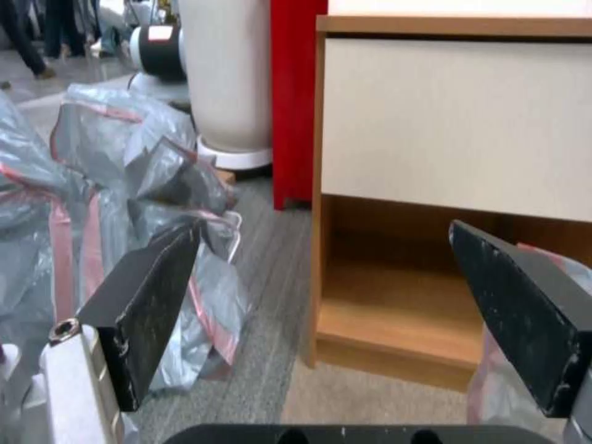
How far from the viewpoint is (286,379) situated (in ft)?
1.767

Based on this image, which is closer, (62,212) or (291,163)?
(62,212)

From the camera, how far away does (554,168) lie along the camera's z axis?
0.337 metres

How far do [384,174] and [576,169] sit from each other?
20.6cm

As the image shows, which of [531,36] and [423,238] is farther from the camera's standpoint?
[423,238]

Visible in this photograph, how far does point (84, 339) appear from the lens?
0.070 metres

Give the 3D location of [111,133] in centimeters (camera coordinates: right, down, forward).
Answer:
(-39.5, -13.9, 64.2)

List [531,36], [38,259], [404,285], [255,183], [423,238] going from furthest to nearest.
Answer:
1. [255,183]
2. [423,238]
3. [404,285]
4. [38,259]
5. [531,36]

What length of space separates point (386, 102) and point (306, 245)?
51.5 cm

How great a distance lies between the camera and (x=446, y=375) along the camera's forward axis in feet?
1.662

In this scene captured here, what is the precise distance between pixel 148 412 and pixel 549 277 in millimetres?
533

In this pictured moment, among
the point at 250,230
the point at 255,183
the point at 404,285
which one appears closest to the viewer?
the point at 404,285

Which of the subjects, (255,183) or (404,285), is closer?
(404,285)

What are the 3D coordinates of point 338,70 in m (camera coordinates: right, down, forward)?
(0.048, -0.129, 0.347)

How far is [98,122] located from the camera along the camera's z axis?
0.646 m

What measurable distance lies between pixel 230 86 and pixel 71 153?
0.479m

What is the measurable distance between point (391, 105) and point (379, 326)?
0.997 feet

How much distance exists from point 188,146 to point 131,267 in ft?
2.347

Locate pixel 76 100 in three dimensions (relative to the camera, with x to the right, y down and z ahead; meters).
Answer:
(-0.467, -0.192, 0.639)

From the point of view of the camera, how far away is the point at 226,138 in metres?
1.062

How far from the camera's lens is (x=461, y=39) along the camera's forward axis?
31.9 centimetres

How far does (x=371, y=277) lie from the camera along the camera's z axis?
62.9 centimetres

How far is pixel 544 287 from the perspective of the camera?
0.079 meters
